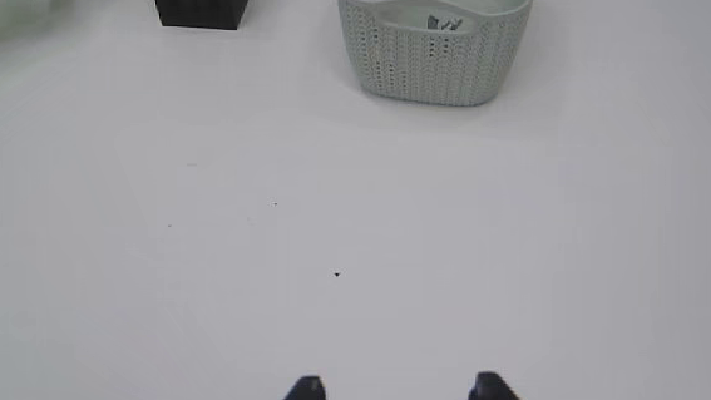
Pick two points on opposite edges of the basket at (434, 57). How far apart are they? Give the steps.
Physical size ≈ 13.5 cm
Opposite edges: (345, 46), (518, 46)
Apparent size = 518 - 345 = 173 px
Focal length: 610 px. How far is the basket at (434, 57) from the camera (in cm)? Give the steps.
Depth = focal length * physical size / apparent size = 610 * 13.5 / 173 = 47.6 cm
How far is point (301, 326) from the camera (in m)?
0.39
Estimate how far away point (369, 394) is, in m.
0.36
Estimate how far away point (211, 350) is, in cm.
37.6
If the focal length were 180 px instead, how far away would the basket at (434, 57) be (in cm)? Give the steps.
Depth = focal length * physical size / apparent size = 180 * 13.5 / 173 = 14.0 cm
